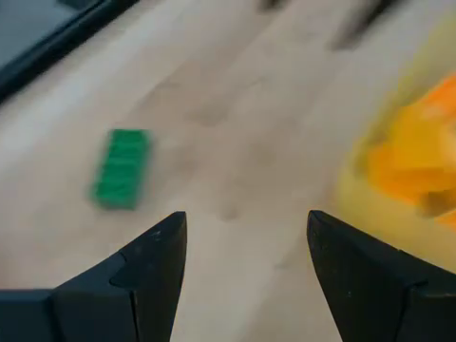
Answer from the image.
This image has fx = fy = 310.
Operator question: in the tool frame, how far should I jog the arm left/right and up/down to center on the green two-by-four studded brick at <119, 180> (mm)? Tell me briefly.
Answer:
Shift 85mm left and 29mm down.
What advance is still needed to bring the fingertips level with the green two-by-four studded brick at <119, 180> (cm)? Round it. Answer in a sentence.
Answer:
The approach-axis offset between the TCP and the green two-by-four studded brick at <119, 180> is 12cm.
